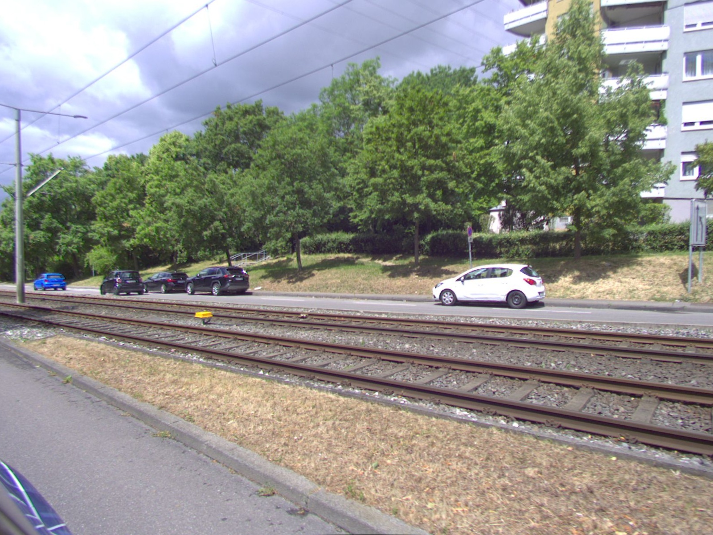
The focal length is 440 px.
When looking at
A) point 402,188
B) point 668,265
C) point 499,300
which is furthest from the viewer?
point 402,188

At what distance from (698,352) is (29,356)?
10691 mm

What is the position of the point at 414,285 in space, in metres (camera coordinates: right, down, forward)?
(2.87, 0.85, 21.88)

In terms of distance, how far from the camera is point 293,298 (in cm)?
2223

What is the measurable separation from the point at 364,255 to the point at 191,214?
12.7 metres

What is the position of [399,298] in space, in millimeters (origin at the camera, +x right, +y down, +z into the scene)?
(1924, 1360, 19636)

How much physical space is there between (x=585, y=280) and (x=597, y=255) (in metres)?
2.77

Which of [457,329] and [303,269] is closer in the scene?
[457,329]

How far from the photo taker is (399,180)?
2128 centimetres

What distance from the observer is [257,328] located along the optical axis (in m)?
11.7

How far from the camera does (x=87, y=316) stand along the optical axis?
15.6 meters

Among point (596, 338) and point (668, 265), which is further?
point (668, 265)

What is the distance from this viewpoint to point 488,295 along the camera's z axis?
595 inches

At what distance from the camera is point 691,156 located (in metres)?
24.9

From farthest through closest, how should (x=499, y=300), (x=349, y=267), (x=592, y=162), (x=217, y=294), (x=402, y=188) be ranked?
(x=349, y=267)
(x=217, y=294)
(x=402, y=188)
(x=592, y=162)
(x=499, y=300)

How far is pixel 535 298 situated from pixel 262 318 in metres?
8.91

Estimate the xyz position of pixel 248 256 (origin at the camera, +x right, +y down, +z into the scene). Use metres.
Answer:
(-12.30, -1.24, 51.22)

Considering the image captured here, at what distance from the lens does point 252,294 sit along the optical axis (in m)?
26.5

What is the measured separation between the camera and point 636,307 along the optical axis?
13.7 metres

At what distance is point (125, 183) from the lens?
43.4m

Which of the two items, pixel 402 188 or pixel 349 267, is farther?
pixel 349 267

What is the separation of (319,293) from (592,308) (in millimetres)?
13741

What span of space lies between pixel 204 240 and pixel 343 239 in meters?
10.3
